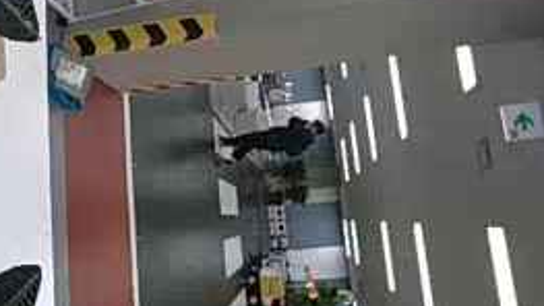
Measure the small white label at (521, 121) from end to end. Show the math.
Physical size ≈ 22.7 cm
Endpoints: (504, 123), (543, 119)
Size in the image = √((543 - 504)² + (123 - 119)²) = 39 px
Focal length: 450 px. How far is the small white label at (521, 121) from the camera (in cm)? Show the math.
Depth = focal length · physical size / size in the image = 450 · 22.7 / 39 = 261.9 cm
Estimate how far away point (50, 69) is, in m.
2.083
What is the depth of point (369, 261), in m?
10.303
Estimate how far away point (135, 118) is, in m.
3.429
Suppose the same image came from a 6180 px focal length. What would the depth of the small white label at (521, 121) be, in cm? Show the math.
Depth = focal length · physical size / size in the image = 6180 · 22.7 / 39 = 3597.1 cm
